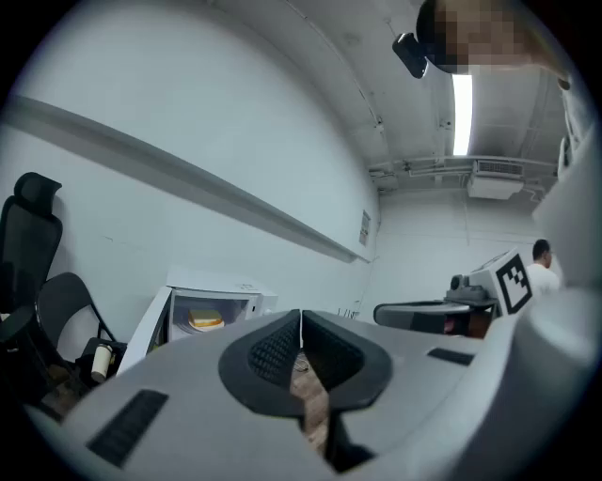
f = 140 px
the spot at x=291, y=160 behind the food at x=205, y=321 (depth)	24 in.
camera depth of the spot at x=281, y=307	51 in.
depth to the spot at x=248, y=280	29 in.
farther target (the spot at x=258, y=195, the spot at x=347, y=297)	The spot at x=347, y=297.
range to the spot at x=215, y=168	27 in.
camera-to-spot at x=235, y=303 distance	24 in.
